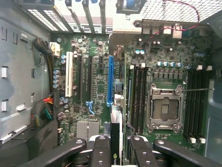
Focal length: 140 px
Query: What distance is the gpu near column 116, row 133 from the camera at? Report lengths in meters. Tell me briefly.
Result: The gpu near column 116, row 133 sits 0.122 meters from the camera.
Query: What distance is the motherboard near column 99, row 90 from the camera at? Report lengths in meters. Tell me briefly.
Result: The motherboard near column 99, row 90 sits 0.277 meters from the camera.
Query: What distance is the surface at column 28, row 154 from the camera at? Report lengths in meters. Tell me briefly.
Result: The surface at column 28, row 154 sits 0.165 meters from the camera.
